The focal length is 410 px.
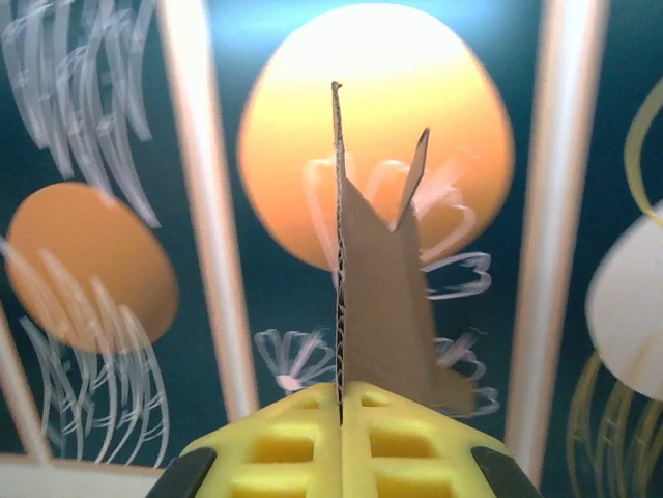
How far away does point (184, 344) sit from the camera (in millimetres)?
515

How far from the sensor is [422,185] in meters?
0.403

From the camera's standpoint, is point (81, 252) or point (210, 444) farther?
point (81, 252)

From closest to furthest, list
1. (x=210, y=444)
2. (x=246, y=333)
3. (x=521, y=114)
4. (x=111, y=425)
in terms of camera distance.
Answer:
(x=210, y=444) → (x=521, y=114) → (x=246, y=333) → (x=111, y=425)

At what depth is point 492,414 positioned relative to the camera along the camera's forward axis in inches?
18.70

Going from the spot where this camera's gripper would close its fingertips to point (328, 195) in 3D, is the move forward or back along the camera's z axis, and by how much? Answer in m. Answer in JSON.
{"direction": "forward", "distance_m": 0.329}

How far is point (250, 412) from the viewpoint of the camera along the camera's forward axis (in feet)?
1.749

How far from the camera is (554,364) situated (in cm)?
44.2

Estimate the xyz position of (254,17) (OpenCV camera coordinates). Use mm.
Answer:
(-72, -220, 379)

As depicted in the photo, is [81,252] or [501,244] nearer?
[501,244]

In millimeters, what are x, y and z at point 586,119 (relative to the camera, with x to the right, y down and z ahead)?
(228, -119, 361)

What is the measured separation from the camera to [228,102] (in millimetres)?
408

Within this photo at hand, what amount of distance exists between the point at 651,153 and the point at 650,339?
0.626 feet

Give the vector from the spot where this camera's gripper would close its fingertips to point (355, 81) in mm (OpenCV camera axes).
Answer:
(21, -195, 289)

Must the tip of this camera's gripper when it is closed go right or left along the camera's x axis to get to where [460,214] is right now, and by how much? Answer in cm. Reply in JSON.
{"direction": "right", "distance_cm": 12.6}

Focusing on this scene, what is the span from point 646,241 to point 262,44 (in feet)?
1.347

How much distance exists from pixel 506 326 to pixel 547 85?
0.785 feet

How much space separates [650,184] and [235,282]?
426 millimetres

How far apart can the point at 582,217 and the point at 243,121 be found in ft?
1.128

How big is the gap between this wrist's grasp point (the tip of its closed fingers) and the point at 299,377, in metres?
0.427

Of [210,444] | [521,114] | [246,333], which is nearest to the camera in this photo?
[210,444]

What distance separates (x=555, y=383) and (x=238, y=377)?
14.65 inches

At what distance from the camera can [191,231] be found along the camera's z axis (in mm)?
462

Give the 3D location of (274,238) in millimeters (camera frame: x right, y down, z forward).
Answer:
(-62, -17, 448)

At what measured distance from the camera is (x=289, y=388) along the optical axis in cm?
51.0

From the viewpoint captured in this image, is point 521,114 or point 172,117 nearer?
point 521,114

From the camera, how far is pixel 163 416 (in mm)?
561
